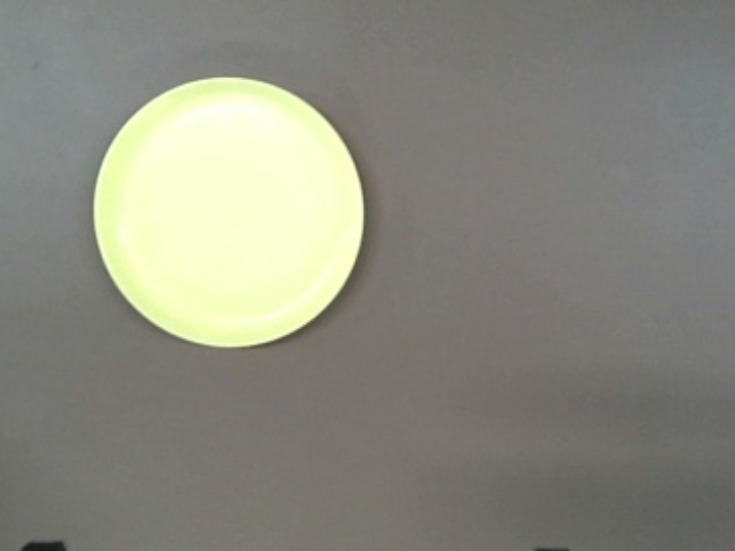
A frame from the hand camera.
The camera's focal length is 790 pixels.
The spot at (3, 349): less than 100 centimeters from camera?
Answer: yep
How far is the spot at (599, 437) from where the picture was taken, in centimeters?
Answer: That's 56.8 centimeters.
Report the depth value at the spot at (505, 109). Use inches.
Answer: 21.8 inches from the camera.
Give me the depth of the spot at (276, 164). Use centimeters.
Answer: Around 54.9 centimeters.
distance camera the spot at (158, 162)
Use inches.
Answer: 21.5 inches from the camera.
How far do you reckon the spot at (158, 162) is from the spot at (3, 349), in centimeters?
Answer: I get 17.7 centimeters.
